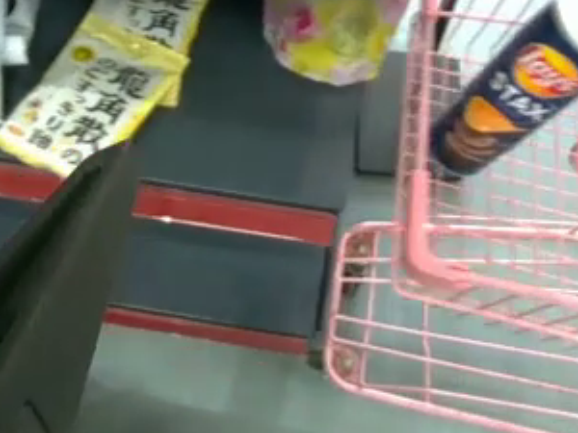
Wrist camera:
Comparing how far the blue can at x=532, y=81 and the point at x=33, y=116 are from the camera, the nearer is the blue can at x=532, y=81.
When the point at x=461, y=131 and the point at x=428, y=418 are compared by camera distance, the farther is the point at x=428, y=418.
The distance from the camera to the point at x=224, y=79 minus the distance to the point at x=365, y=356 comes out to -34.7 centimeters.
